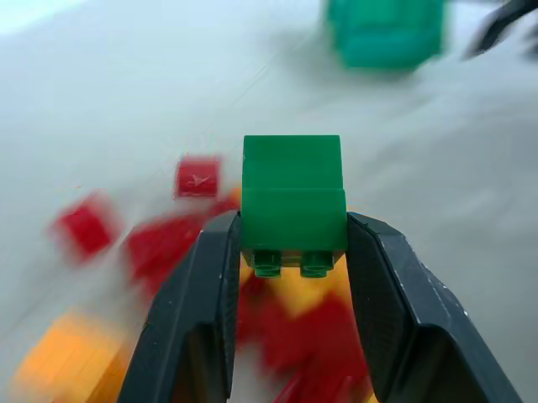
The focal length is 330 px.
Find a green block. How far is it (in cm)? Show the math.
Location: (293, 206)
Endpoints: (241, 206), (345, 206)
Apparent size = 345 - 241 = 104 px
Real size ≈ 3.1 cm
Distance from the camera = focal length * real size / apparent size = 330 * 3.1 / 104 = 9.8 cm
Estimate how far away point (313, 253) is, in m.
0.098
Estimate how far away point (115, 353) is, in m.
0.149
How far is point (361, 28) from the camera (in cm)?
37.5
